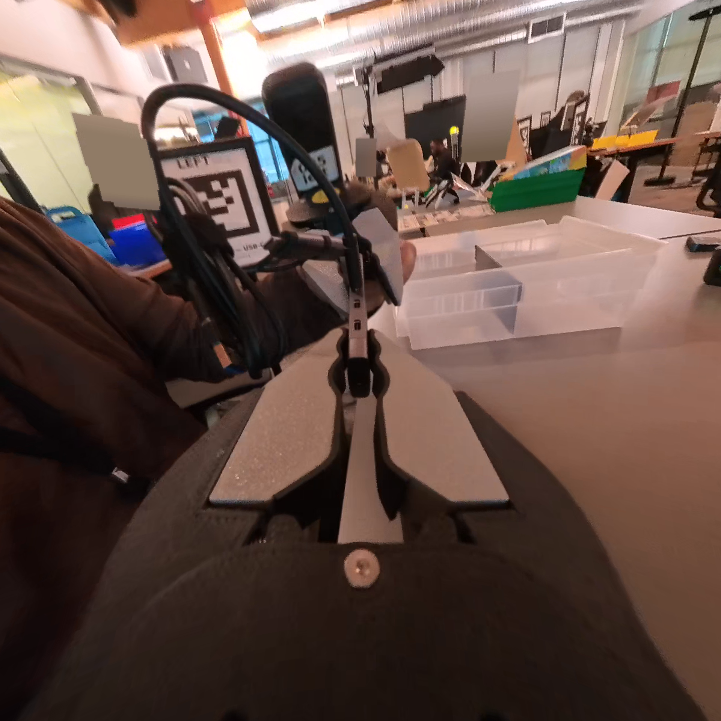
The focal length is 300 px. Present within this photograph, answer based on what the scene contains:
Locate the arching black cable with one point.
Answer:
(218, 101)

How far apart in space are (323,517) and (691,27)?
25.456ft

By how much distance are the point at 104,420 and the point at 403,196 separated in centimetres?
195.3

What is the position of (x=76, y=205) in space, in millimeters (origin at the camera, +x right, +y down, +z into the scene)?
(-3128, -1704, 3335)

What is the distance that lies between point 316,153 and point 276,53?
651.3 cm

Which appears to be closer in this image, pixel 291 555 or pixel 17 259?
pixel 291 555

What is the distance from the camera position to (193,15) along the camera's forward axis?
11.976ft

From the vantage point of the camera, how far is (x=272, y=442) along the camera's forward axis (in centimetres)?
7.7

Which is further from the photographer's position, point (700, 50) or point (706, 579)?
point (700, 50)

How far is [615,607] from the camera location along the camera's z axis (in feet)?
0.161

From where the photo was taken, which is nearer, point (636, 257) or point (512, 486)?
point (512, 486)

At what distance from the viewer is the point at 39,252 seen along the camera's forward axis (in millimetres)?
288

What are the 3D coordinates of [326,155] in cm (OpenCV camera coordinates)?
(-2.8, -16.9, 24.9)

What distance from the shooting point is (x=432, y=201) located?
60.33 inches

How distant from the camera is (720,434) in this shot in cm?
23.8

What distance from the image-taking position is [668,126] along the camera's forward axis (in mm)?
4205

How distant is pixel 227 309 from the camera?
12.9cm

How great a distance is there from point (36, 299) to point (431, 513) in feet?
1.243
